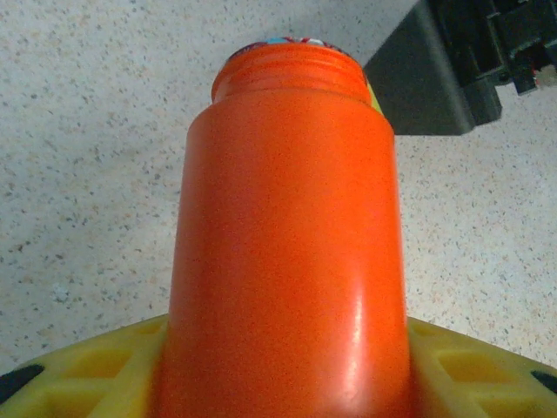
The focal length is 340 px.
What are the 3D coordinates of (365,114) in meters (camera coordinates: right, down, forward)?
(0.018, -0.019, 0.069)

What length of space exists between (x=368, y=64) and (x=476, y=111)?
53mm

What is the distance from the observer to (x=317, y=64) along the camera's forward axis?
0.071 metres

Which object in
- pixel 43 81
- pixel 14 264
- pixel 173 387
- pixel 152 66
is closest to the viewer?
pixel 173 387

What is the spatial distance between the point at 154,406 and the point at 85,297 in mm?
139

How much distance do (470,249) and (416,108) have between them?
0.159 meters

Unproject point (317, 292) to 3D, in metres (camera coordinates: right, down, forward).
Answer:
(0.006, 0.014, 0.057)

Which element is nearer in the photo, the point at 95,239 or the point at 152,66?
the point at 95,239

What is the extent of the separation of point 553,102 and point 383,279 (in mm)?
455

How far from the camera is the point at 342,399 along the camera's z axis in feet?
0.176

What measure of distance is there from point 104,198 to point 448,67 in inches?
7.49

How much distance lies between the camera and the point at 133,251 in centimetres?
19.1

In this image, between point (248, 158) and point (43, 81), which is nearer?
point (248, 158)

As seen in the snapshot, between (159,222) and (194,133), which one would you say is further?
(159,222)

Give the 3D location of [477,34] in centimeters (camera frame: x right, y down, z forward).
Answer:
(8.3, -7.3, 14.0)

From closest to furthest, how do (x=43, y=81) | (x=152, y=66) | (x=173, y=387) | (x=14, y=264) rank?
1. (x=173, y=387)
2. (x=14, y=264)
3. (x=43, y=81)
4. (x=152, y=66)

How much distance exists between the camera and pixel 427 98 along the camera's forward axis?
5.97 inches

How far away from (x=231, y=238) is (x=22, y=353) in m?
0.163

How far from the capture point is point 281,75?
0.228 ft

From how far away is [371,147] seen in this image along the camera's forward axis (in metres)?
0.068

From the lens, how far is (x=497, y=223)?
0.283 m

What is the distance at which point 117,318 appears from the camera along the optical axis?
176mm

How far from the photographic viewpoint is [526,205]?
30.3 centimetres
